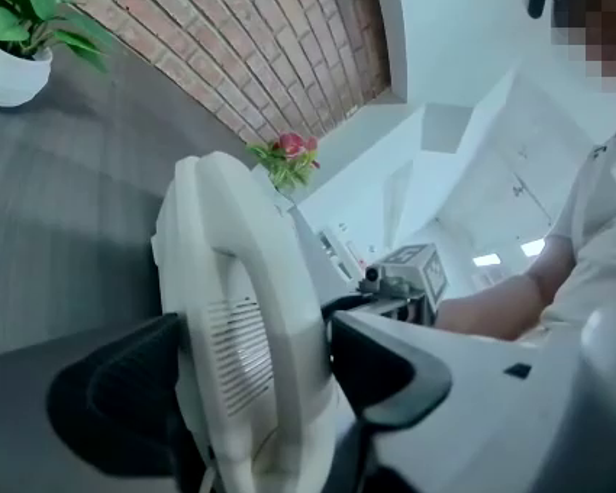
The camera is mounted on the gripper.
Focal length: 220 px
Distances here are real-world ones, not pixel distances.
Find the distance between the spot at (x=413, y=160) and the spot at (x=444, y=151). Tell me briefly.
Best guess: 228 millimeters.
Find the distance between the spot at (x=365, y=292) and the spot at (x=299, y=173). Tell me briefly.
Best guess: 193 millimeters.
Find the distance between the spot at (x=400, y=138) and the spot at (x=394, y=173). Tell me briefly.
Best guess: 820 millimeters.
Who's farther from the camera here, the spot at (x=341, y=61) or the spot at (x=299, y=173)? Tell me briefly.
The spot at (x=341, y=61) is further away.
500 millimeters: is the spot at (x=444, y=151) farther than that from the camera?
Yes.
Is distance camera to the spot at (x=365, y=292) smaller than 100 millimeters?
No.
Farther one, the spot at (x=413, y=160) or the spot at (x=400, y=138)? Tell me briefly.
It would be the spot at (x=413, y=160).
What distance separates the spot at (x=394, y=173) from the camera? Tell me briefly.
Approximately 1706 millimeters.
